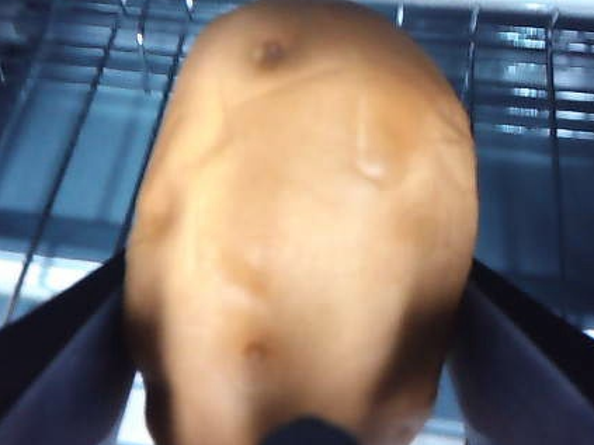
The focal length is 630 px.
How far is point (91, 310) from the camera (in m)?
0.101
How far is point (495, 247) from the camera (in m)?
0.222
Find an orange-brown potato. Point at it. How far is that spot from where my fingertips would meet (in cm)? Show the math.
Where the fingertips would meet: at (299, 254), depth ≈ 13.4 cm
Orange-brown potato: at (299, 250), depth ≈ 8.3 cm
Ahead = object depth - fingertip depth = 8.3 - 13.4 = -5.1 cm
Right of the fingertips ≈ 0.0 cm
Down from the fingertips ≈ -1.0 cm
Total distance = √(ahead² + right² + down²) = √((-5.1)² + 0.0² + (-1.0)²) = 5.2 cm
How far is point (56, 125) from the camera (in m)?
0.249
